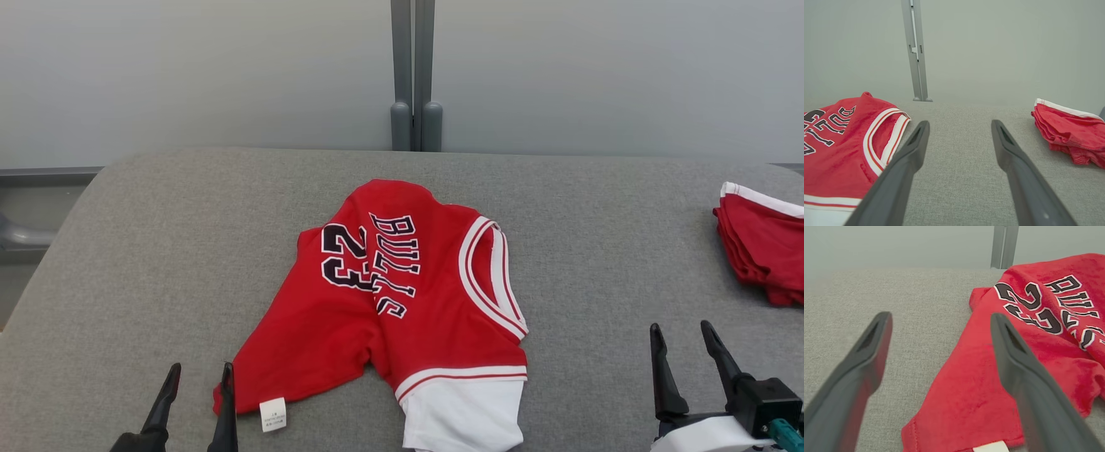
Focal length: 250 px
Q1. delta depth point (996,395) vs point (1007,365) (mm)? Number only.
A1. 137

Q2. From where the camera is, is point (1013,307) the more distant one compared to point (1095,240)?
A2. no

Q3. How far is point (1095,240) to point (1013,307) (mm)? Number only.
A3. 651

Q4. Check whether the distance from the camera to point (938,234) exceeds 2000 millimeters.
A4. no

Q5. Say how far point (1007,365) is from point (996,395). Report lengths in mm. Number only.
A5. 144

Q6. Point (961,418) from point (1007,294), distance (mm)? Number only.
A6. 195

